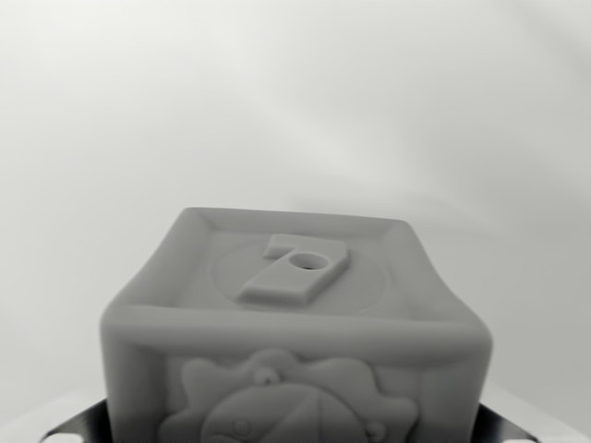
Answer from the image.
How far into the scene is point x=200, y=359, counting from the camera?
approx. 69 mm
How far into the scene is point x=488, y=270, counting from the camera?
approx. 166 mm
How far into the scene is point x=37, y=331, counting from the camera?
approx. 172 mm
